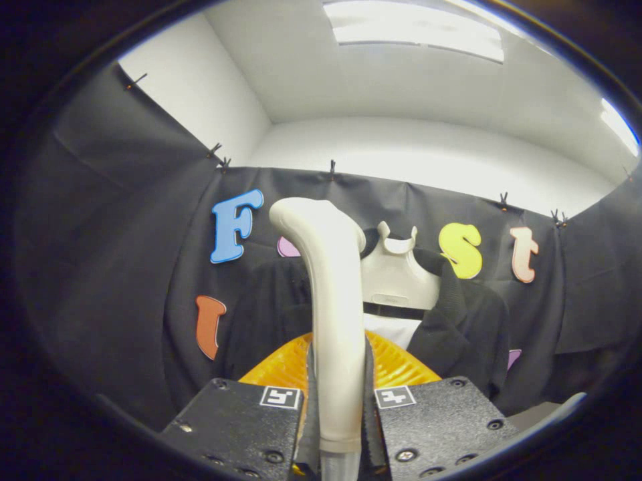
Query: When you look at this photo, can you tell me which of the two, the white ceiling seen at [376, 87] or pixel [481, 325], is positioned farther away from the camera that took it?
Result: the white ceiling seen at [376, 87]
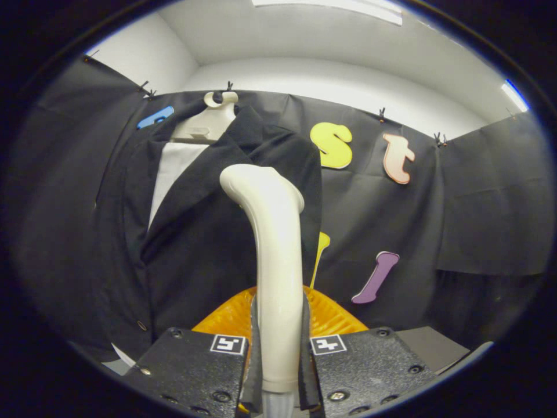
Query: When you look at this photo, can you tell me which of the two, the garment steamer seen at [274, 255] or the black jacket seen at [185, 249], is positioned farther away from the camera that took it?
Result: the black jacket
